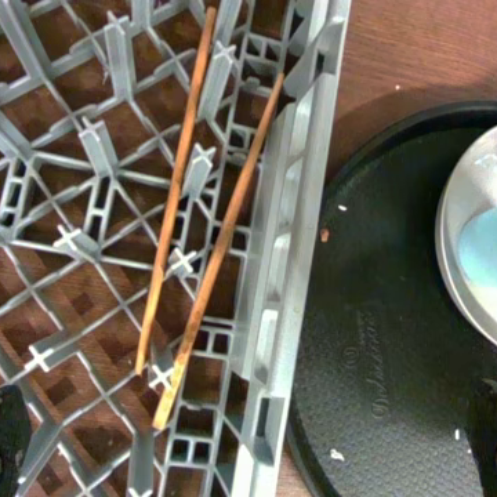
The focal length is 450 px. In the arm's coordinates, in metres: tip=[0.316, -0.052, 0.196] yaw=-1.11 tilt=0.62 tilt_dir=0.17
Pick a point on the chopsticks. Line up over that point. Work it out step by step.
Chopsticks: pixel (170, 220)
Spot straight below the gripper: (187, 342)
Gap right in the image ≈ -0.013 m
Gap up in the image ≈ 0.075 m
Image right, in the arm's axes = (cos(yaw), sin(yaw)) = (cos(-1.11), sin(-1.11)) = (0.445, -0.896)
Image up, in the arm's axes = (-sin(yaw), cos(yaw)) = (0.896, 0.445)
Move = gap right * image right + gap up * image up = -0.013 * (0.445, -0.896) + 0.075 * (0.896, 0.445) = (0.061, 0.045) m
New position = tip + move = (0.316, -0.052) + (0.061, 0.045) = (0.377, -0.007) m
Distance to move = sqrt(0.061^2 + 0.045^2) = 0.076 m
Lined up already (within 0.02 m)? 0.076 >= 0.02, so no
